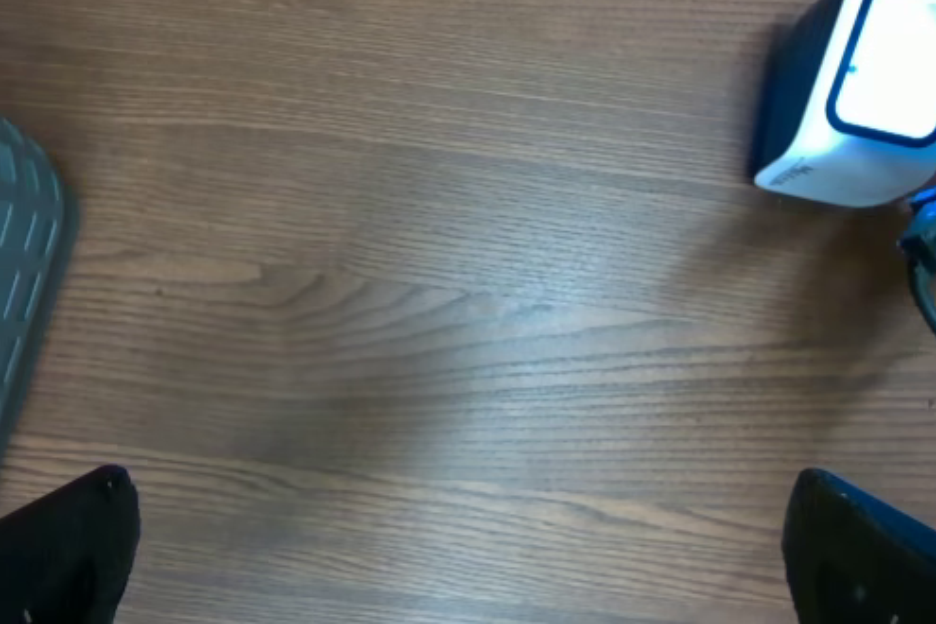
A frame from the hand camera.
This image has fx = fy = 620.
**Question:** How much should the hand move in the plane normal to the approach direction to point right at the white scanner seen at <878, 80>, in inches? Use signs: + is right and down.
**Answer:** [9.4, -1.0]

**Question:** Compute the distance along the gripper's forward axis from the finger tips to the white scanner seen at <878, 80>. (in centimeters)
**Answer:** 28.7

